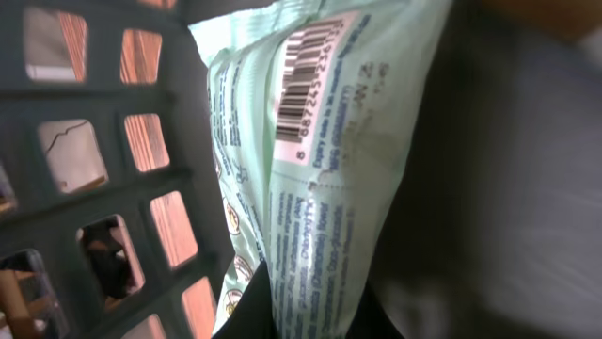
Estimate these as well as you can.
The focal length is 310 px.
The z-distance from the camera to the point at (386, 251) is 10.7 cm.
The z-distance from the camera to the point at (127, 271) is 9.7 cm.
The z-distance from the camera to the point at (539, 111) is 8.0 cm.
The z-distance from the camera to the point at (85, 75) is 8.8 cm.
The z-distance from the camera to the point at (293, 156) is 6.4 cm.
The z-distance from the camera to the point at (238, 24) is 9.5 cm.
